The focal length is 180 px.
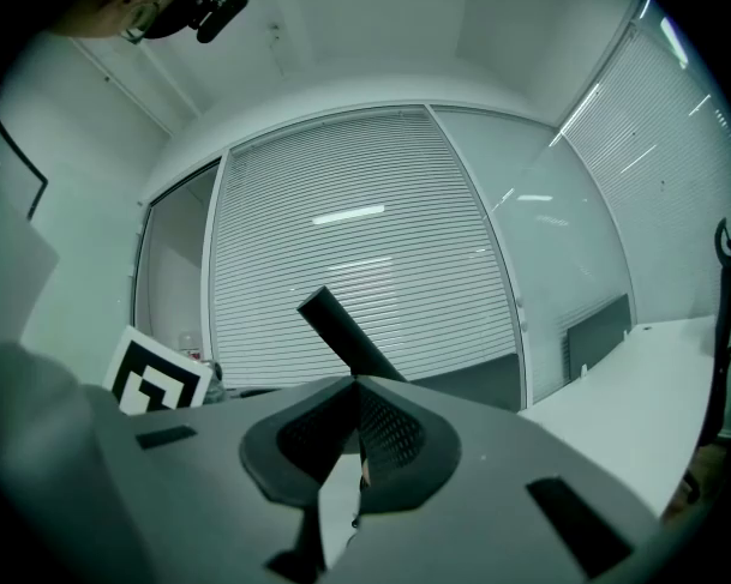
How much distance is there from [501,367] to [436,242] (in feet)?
1.66

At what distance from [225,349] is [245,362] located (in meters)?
0.12

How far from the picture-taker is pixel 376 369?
0.22 m

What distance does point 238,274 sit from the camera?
0.67 meters

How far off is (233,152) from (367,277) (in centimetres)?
116.2

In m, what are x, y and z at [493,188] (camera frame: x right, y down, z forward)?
(0.569, -0.455, 0.641)

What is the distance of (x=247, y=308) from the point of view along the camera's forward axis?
0.65 m

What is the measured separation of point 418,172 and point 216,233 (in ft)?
3.23

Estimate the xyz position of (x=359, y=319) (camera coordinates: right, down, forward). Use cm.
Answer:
(-2.0, 9.5, 61.7)

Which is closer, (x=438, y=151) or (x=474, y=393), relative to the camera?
(x=474, y=393)

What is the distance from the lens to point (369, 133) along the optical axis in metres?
0.75

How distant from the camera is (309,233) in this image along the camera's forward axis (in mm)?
677

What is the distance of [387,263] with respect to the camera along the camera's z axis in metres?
0.64

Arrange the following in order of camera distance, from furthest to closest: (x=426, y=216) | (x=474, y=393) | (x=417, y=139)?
(x=417, y=139), (x=426, y=216), (x=474, y=393)

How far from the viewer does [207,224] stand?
2.287ft

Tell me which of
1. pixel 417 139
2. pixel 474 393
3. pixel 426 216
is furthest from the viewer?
pixel 417 139

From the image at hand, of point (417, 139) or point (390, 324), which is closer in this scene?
point (390, 324)

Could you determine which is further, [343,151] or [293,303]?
[343,151]

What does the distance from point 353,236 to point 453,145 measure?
67.7cm

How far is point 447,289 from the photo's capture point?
0.61 metres

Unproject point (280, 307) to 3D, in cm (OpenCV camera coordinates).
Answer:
(-31.8, 5.8, 63.7)

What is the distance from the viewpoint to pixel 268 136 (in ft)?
2.57

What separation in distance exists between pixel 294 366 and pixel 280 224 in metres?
0.57
